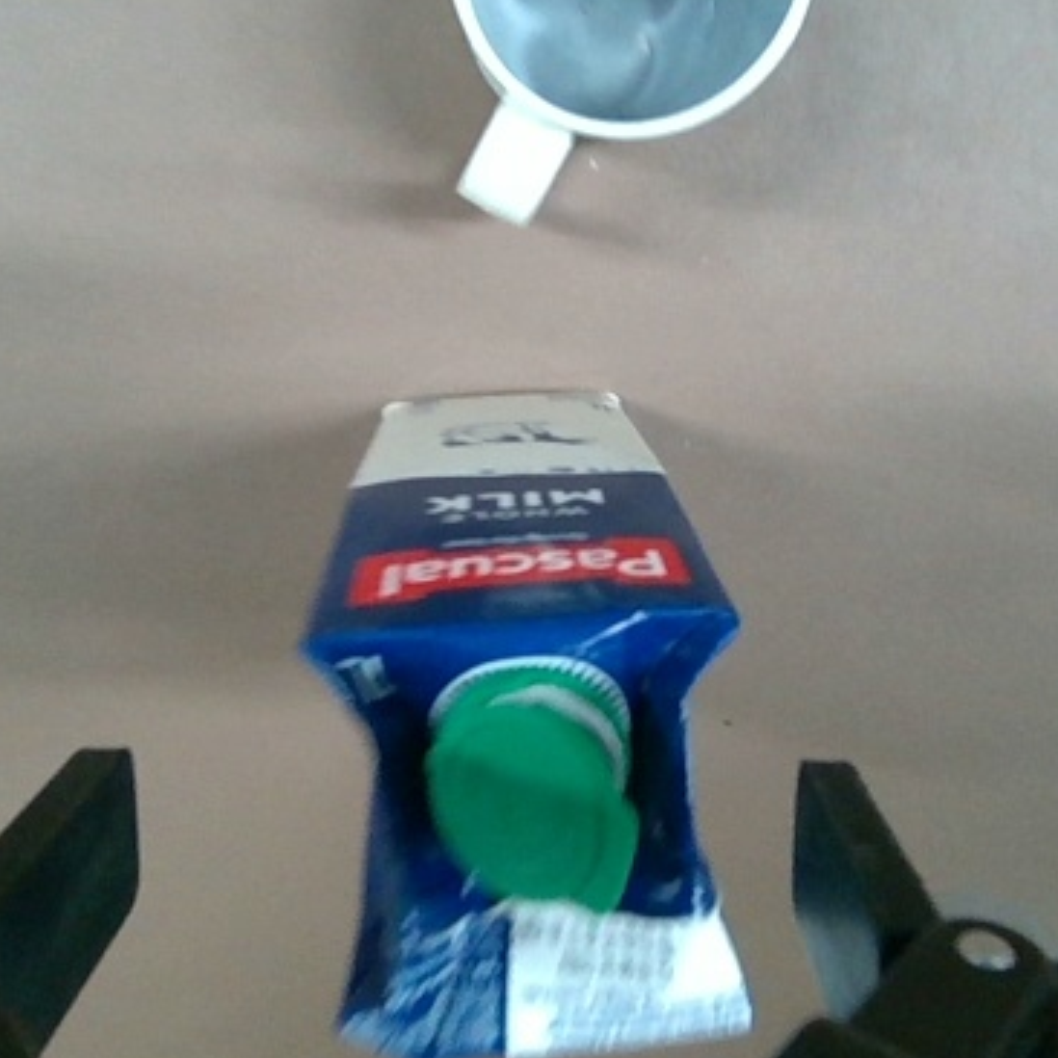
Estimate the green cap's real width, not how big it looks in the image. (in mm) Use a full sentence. The breadth of the green cap is about 30 mm.
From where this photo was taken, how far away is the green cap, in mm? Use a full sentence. In camera coordinates, the green cap has a depth of 172 mm.
